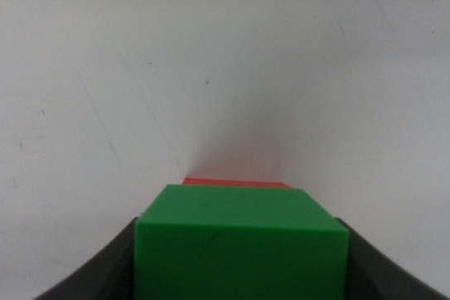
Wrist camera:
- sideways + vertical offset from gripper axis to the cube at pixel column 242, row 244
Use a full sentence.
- You point straight at the cube at pixel column 242, row 244 after moving 0.0 inches right and 0.6 inches up.
